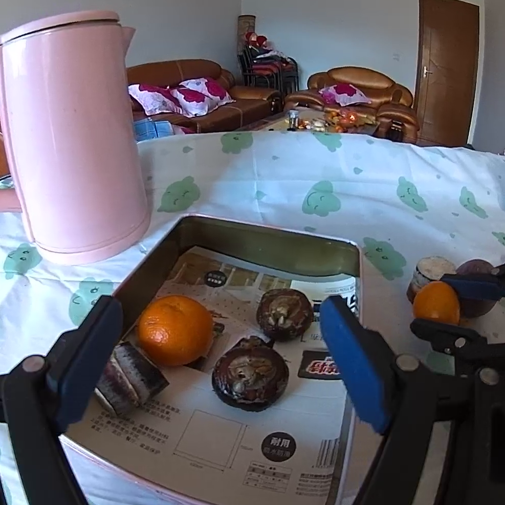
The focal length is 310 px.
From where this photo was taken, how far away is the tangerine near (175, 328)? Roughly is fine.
17cm

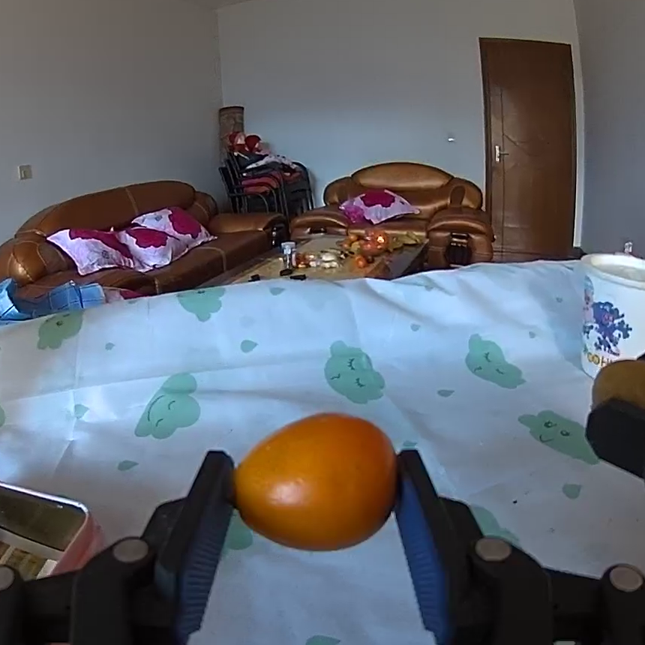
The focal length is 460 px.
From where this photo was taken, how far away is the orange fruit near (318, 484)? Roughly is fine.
10cm

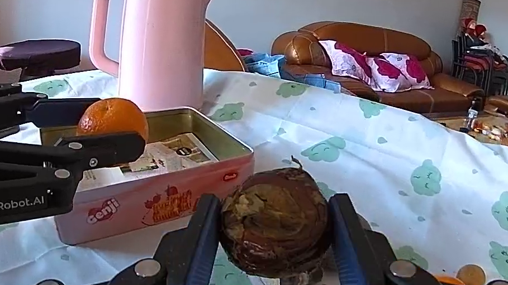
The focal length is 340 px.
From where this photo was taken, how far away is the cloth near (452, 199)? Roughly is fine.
38cm

